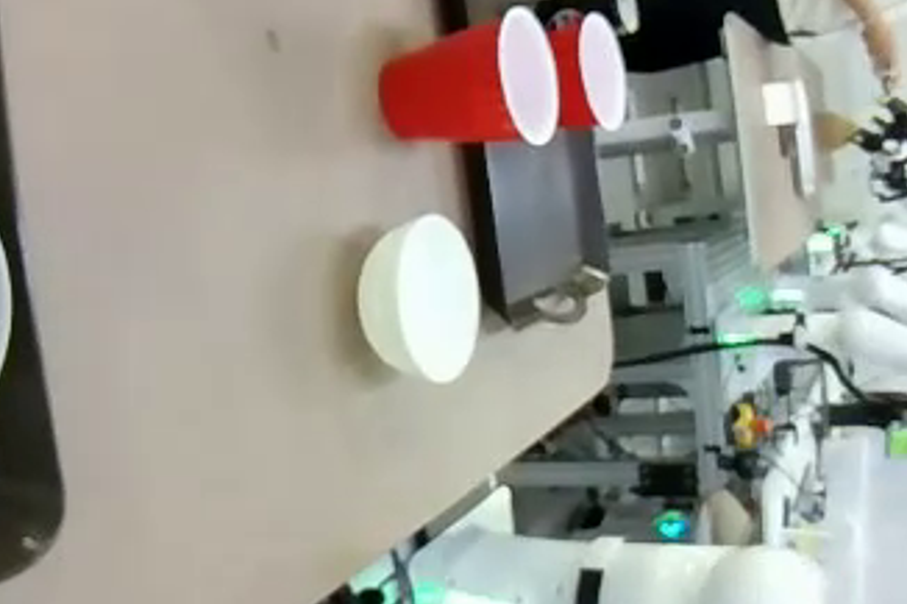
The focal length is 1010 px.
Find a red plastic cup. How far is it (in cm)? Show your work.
Pixel: (479, 82)
Edges: (382, 76), (555, 76)
Apparent size = 555 - 382 = 173 px
Real size: about 13.0 cm
Depth = focal length * real size / apparent size = 1010 * 13.0 / 173 = 75.9 cm
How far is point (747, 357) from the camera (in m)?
2.694
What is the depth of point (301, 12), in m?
0.664
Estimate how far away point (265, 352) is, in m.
0.618
